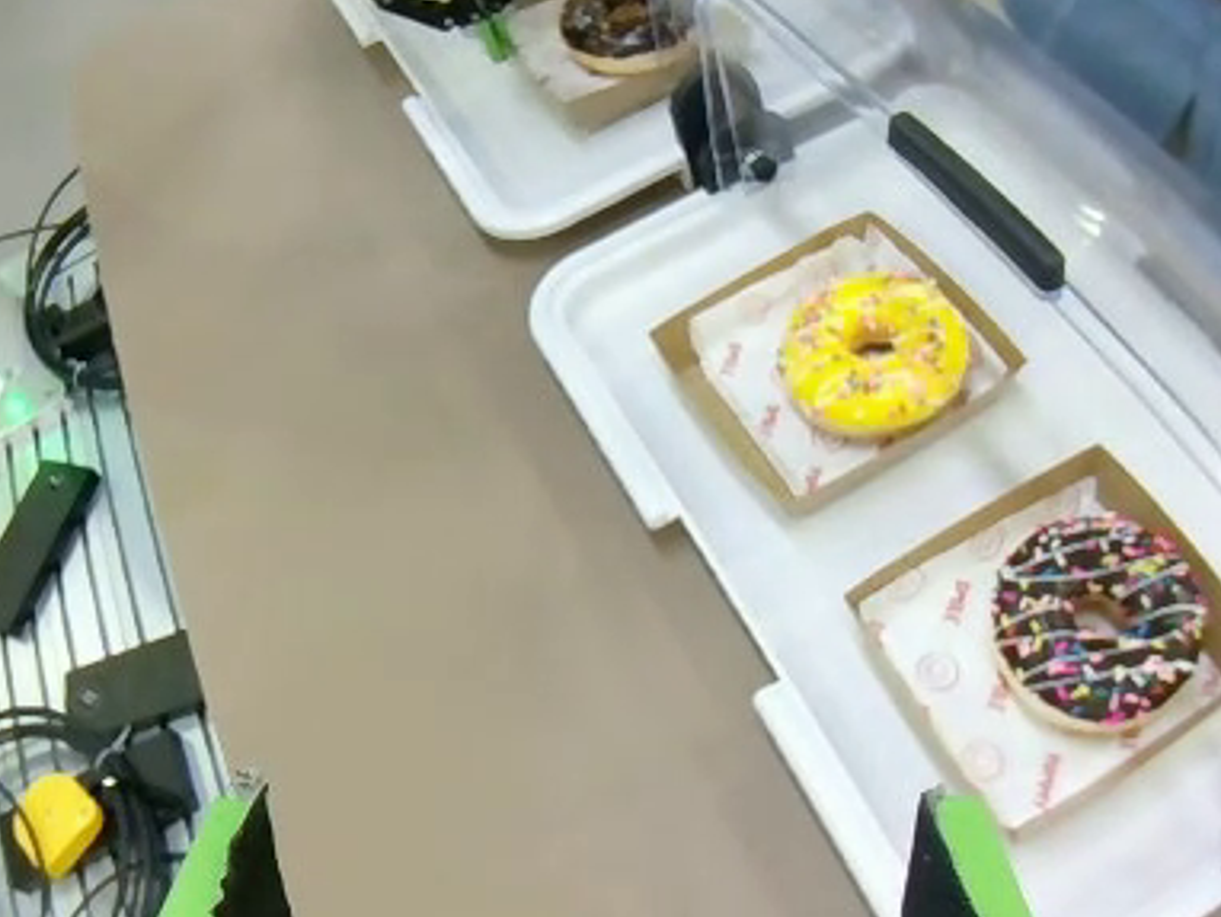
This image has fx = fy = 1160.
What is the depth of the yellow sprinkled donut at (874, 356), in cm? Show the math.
True size ≈ 9.2 cm
Opposite edges: (781, 356), (966, 356)
Size in pixels = 966 - 781 = 185 px
Depth = focal length × true size / size in pixels = 1160 × 9.2 / 185 = 57.7 cm
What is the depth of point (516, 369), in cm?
64.1
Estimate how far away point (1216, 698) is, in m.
0.415
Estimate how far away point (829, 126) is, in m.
0.638
